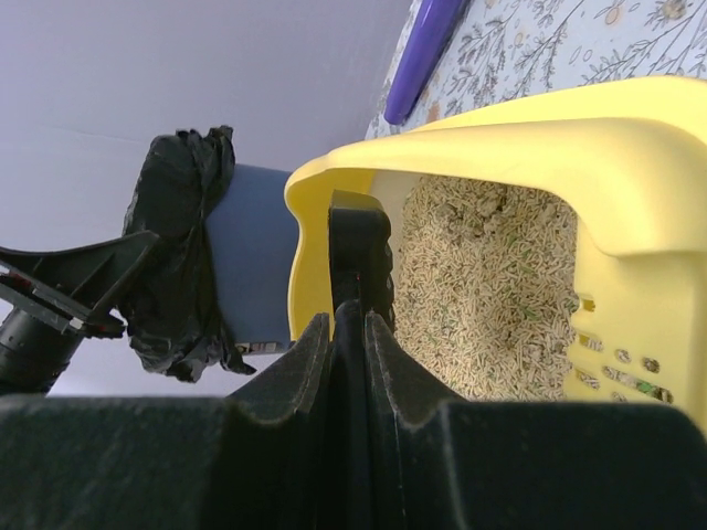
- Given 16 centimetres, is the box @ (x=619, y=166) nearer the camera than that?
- yes
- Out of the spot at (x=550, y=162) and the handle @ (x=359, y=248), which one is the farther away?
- I think the handle @ (x=359, y=248).
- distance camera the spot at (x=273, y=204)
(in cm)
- Somewhere near 46.8 centimetres.
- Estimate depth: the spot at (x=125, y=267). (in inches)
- Estimated at 13.5 inches.
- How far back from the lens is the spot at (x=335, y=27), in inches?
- Maybe 22.8 inches.
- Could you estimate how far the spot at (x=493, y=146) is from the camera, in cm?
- Looks like 15.9 centimetres.
